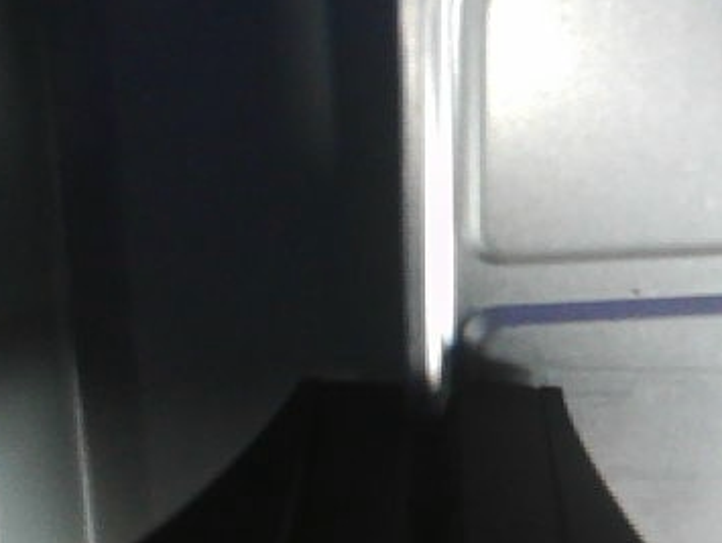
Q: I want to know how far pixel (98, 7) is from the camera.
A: about 13 centimeters
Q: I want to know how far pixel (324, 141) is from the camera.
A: about 13 centimeters
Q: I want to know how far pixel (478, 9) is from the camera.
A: about 11 centimeters
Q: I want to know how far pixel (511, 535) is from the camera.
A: about 9 centimeters
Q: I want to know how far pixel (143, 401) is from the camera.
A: about 14 centimeters
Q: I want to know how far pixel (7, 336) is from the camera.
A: about 13 centimeters
